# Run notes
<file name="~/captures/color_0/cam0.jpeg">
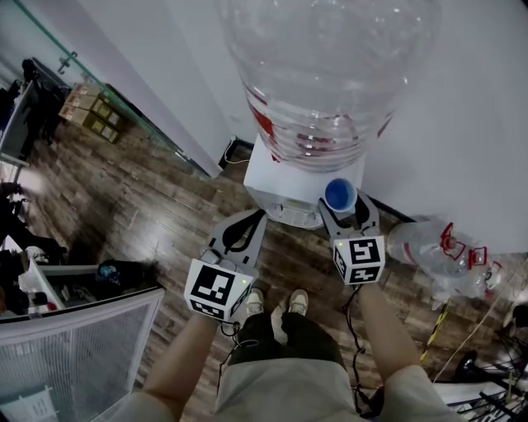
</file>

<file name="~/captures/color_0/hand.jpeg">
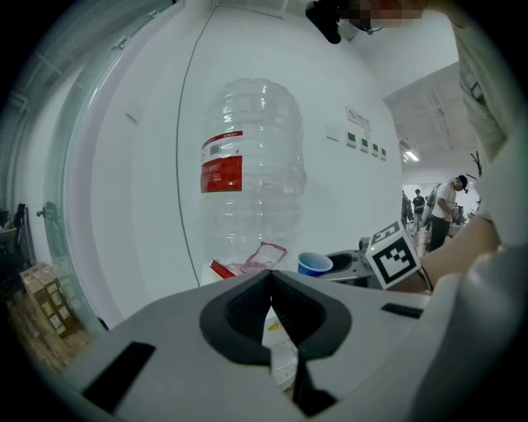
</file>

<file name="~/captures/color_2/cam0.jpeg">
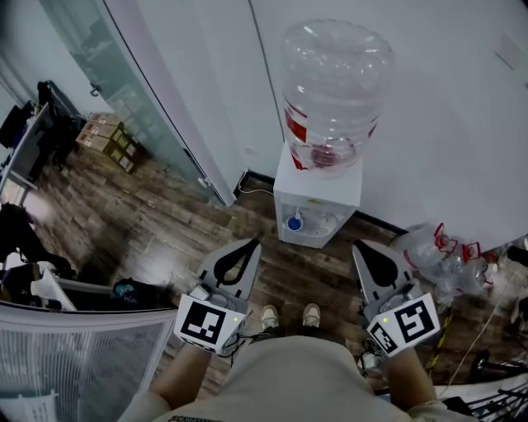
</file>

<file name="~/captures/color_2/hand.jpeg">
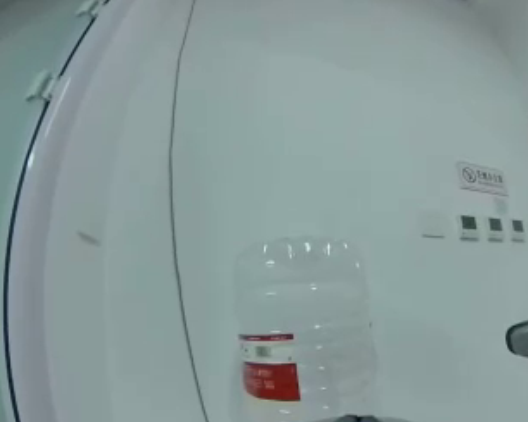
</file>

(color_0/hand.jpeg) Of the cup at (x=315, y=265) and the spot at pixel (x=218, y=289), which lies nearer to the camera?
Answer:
spot at pixel (x=218, y=289)
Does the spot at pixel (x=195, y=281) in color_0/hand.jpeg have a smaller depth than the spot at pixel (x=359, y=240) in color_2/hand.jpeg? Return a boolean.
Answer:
true
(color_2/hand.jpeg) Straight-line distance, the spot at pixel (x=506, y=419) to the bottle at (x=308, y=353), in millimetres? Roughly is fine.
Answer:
927
